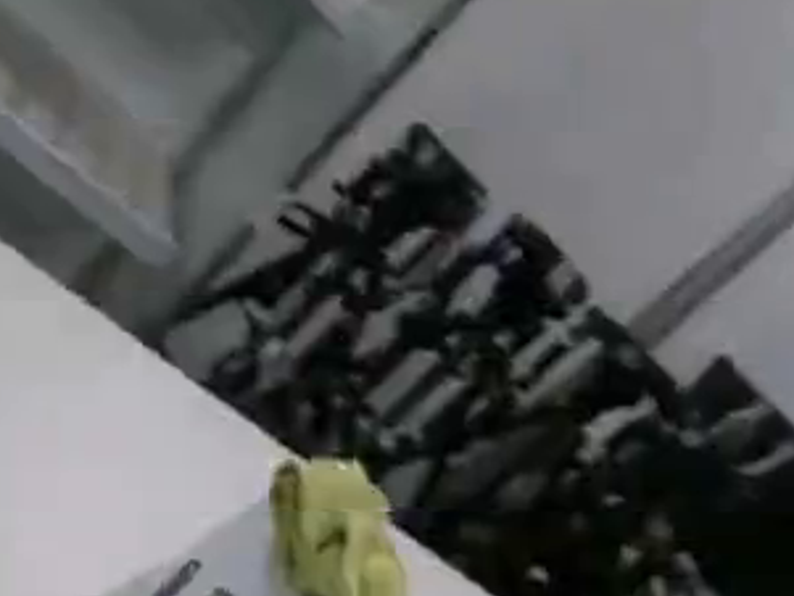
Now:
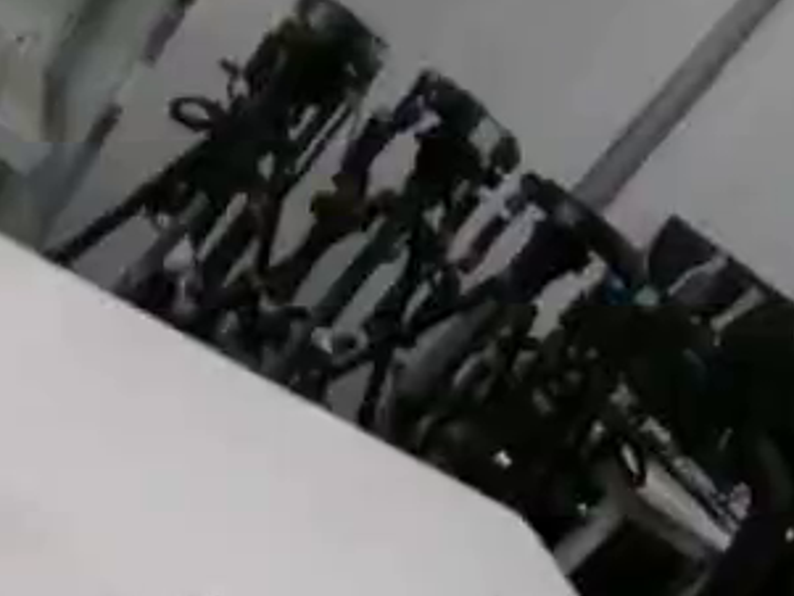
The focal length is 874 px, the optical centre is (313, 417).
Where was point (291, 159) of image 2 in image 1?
[383, 278]
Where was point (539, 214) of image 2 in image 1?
[598, 347]
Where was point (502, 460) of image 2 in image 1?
[538, 575]
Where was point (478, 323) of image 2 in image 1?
[530, 441]
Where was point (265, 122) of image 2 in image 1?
[363, 240]
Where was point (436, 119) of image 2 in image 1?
[518, 255]
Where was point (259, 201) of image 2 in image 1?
[351, 312]
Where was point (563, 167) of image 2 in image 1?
[624, 288]
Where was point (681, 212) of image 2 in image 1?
[730, 353]
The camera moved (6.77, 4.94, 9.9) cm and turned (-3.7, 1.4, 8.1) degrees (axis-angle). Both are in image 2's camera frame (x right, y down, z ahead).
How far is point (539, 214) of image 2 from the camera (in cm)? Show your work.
In image 1: (598, 347)
Lens distortion: small
Without the rotation = (598, 347) rotated by (3.7, -1.4, -8.1) degrees = (560, 253)
Parallax in y = 253 - 214 = 39 px
Pixels from centre = 253 - 417 = -164 px
Depth = (focal length · move down - pixels from centre · move ahead) / parallax = (874 · 4.94 - (-164) · 9.9) / 39 = (4317.56 - (-1623.6)) / 39 = 5941.16 / 39 = 152.3 cm
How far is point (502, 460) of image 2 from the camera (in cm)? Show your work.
In image 1: (538, 575)
Lens distortion: small
Without the rotation = (538, 575) rotated by (3.7, -1.4, -8.1) degrees = (529, 486)
Parallax in x = 529 - 502 = 27 px
Pixels from centre = 529 - 313 = 216 px
Depth = (focal length · move right - pixels from centre · move ahead) / parallax = (874 · 6.77 - 216 · 9.9) / 27 = (5916.98 - 2138.4) / 27 = 3778.58 / 27 = 139.9 cm
